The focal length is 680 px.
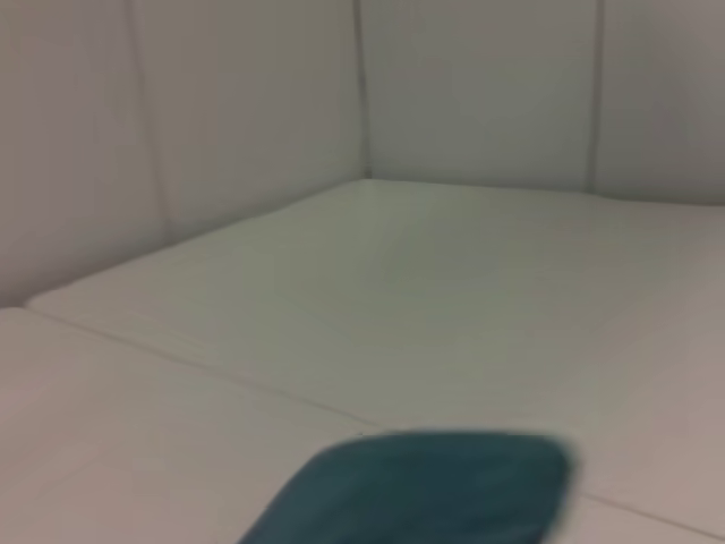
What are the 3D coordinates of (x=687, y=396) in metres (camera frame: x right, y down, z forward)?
(0.201, 0.077, 0.440)

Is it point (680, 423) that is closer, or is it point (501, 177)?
point (680, 423)

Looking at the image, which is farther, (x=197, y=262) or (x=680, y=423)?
(x=197, y=262)

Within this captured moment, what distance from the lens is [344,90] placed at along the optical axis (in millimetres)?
1097

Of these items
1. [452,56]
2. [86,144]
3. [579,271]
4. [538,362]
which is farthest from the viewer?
[452,56]

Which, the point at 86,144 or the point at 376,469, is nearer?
the point at 376,469

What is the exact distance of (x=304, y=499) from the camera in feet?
1.23

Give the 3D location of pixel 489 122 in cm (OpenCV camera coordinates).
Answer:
(17.3, -21.8, 98.6)

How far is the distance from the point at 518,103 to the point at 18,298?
2.216 feet

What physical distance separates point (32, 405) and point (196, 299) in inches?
8.17

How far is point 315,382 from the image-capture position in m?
0.50

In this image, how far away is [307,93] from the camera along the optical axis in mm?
1042

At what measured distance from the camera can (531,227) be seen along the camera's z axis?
81.5 cm

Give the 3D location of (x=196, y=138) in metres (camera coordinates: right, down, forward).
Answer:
(-0.229, -0.181, 0.916)

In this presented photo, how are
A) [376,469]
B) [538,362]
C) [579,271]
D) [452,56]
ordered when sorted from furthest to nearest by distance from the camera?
1. [452,56]
2. [579,271]
3. [538,362]
4. [376,469]

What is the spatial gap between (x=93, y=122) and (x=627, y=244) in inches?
24.22

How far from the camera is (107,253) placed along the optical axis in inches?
33.65

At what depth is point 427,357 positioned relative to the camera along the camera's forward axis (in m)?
0.52

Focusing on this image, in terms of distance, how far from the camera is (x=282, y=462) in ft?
1.34

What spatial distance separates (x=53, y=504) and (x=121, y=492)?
3.7cm

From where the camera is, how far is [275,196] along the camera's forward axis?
1041 mm

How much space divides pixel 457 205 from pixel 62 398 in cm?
58.2

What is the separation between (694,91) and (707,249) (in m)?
0.22
